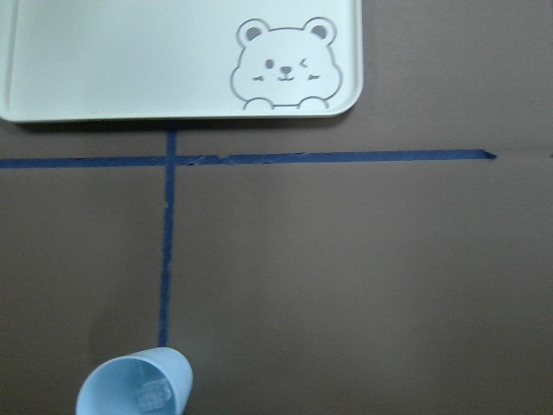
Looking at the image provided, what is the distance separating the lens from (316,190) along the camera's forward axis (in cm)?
39.3

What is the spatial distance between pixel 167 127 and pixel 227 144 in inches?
2.56

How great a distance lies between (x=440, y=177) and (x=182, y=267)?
0.266m

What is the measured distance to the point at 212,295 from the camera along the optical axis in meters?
0.383

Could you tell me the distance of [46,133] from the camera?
16.15 inches

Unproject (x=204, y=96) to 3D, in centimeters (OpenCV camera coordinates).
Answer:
(-7.5, -11.2, 40.8)

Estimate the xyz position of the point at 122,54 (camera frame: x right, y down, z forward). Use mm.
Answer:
(-163, -158, 418)

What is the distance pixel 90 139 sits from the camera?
408mm

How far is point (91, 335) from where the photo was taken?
383 millimetres

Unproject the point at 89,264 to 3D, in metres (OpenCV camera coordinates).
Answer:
(-0.184, 0.058, 0.391)

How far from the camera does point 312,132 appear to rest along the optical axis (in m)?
0.400

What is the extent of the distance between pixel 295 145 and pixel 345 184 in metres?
0.063

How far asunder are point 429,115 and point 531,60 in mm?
119

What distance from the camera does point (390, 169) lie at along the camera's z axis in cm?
39.3

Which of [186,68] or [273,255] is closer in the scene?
[273,255]

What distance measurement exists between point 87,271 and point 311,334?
0.739ft

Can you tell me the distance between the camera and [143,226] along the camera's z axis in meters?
0.394

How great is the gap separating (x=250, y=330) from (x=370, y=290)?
12.0 centimetres

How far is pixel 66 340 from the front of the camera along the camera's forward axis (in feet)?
1.256

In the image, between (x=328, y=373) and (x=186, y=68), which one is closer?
(x=328, y=373)

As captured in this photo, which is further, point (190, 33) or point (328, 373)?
point (190, 33)
